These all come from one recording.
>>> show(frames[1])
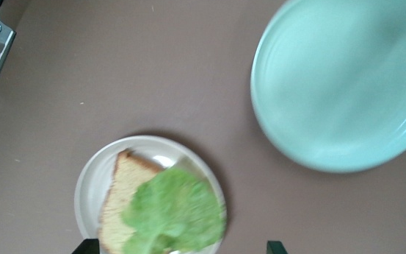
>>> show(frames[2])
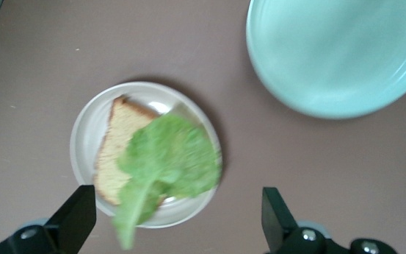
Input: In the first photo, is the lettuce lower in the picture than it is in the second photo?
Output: yes
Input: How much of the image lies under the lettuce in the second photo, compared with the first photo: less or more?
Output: more
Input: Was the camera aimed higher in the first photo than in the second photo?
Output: yes
